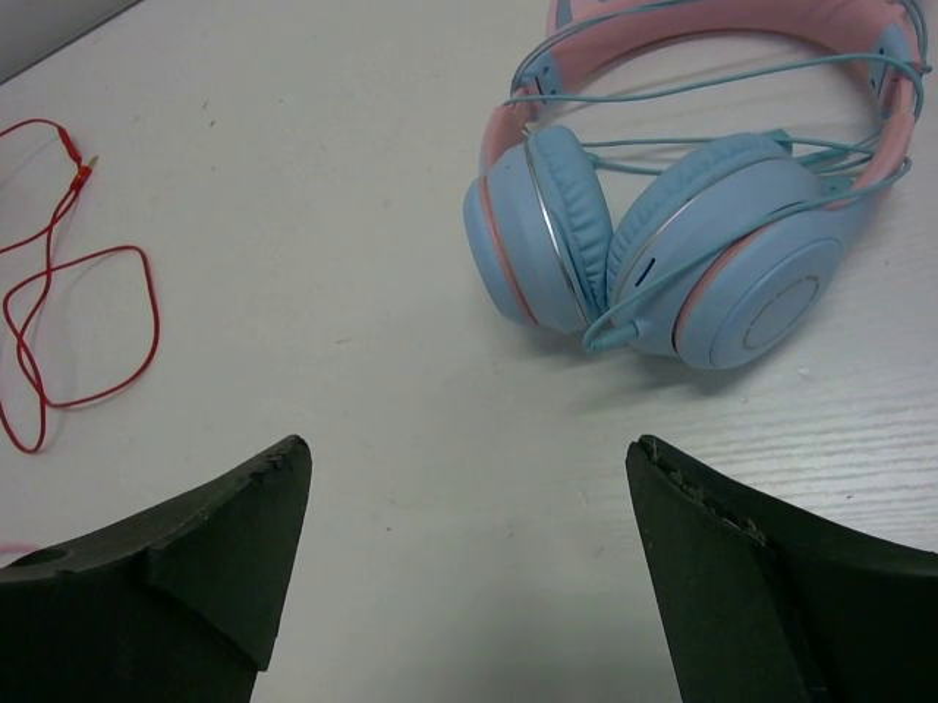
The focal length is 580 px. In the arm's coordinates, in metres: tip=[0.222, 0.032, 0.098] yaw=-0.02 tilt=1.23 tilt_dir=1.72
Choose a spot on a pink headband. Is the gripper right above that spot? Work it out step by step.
Pink headband: pixel (842, 25)
Going straight down, the gripper lands at: (585, 493)
Gap right in the image: about 0.130 m
Gap up in the image: about 0.185 m
Image right, in the arm's axes = (cos(yaw), sin(yaw)) = (cos(-0.02), sin(-0.02)) = (1.000, -0.020)
Image up, in the arm's axes = (-sin(yaw), cos(yaw)) = (0.020, 1.000)
Move = gap right * image right + gap up * image up = 0.130 * (1.000, -0.020) + 0.185 * (0.020, 1.000) = (0.134, 0.182) m
New position = tip + move = (0.222, 0.032) + (0.134, 0.182) = (0.356, 0.214) m
Distance to move = sqrt(0.134^2 + 0.182^2) = 0.226 m
Lined up (within 0.02 m)? 0.226 >= 0.02, so no
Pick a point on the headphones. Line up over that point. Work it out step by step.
Headphones: pixel (721, 257)
Going straight down, the gripper lands at: (585, 493)
Gap right in the image: about 0.068 m
Gap up in the image: about 0.061 m
Image right, in the arm's axes = (cos(yaw), sin(yaw)) = (cos(-0.02), sin(-0.02)) = (1.000, -0.020)
Image up, in the arm's axes = (-sin(yaw), cos(yaw)) = (0.020, 1.000)
Move = gap right * image right + gap up * image up = 0.068 * (1.000, -0.020) + 0.061 * (0.020, 1.000) = (0.069, 0.060) m
New position = tip + move = (0.222, 0.032) + (0.069, 0.060) = (0.291, 0.092) m
Distance to move = sqrt(0.069^2 + 0.060^2) = 0.091 m
Lined up to begin with (within 0.02 m)? 0.091 >= 0.02, so no
